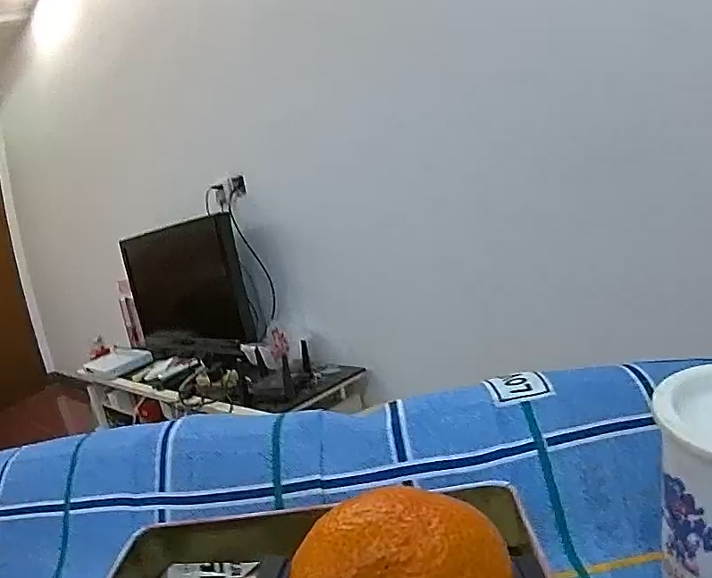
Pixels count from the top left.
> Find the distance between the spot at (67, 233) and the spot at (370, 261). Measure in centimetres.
around 242.1cm
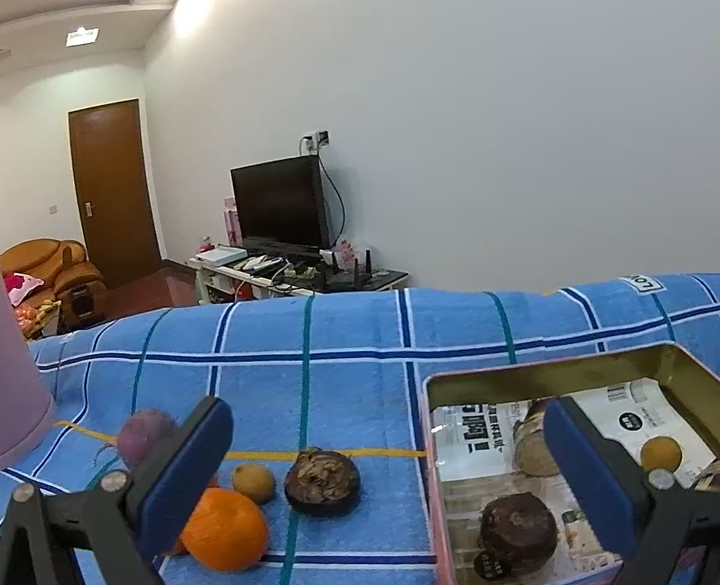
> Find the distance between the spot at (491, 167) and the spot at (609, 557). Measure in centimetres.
around 128.4cm
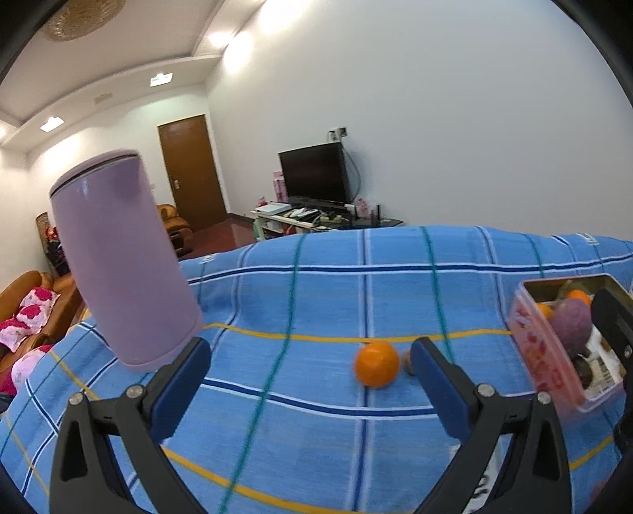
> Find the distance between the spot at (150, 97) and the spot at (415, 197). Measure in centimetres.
around 447.7cm
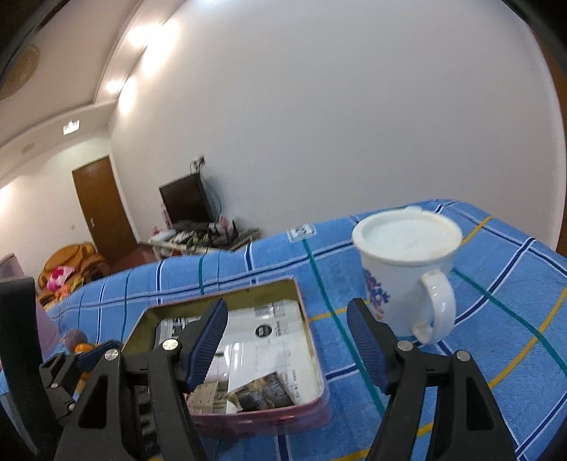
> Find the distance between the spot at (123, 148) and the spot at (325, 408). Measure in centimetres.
around 407.5cm
